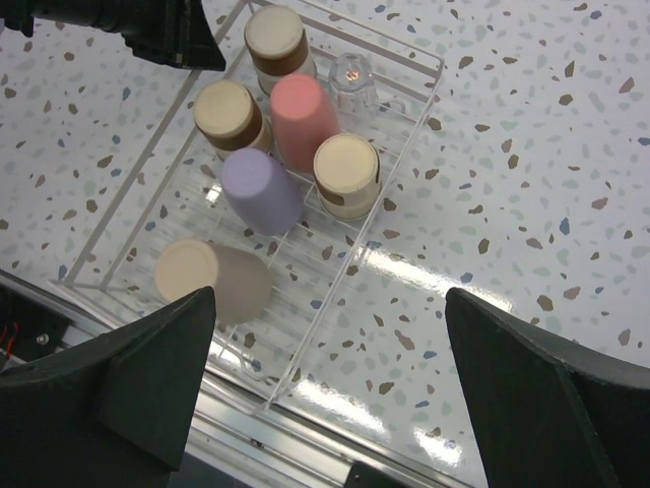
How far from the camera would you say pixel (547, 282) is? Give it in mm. The depth is 482 mm.
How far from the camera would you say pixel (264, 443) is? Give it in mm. The depth is 475 mm.
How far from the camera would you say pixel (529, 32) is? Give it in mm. The depth is 546 mm.
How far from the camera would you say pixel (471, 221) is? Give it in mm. The depth is 505 mm.
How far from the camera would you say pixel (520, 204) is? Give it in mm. The depth is 502 mm.
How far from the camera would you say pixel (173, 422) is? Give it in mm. The depth is 111 mm.
